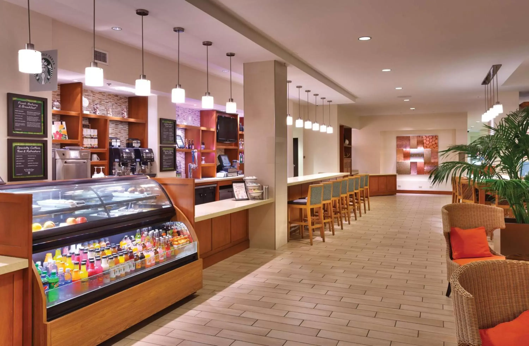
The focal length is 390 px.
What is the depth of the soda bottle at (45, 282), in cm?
261.3
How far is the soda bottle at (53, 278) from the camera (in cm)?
265.2
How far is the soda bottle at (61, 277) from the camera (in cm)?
274.8
